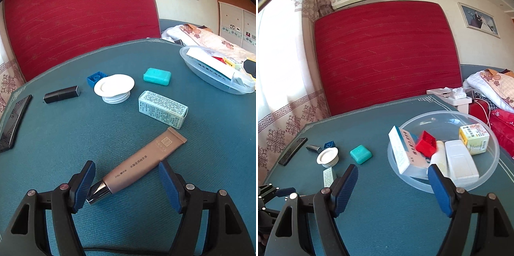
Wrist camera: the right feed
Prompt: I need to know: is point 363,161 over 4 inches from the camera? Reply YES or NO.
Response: YES

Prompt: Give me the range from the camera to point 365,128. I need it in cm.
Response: 41.5 centimetres

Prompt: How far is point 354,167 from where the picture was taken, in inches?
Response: 4.2 inches

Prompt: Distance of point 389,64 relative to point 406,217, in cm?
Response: 134.1 centimetres

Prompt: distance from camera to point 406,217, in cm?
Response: 13.7 centimetres

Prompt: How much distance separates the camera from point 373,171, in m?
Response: 0.237 metres

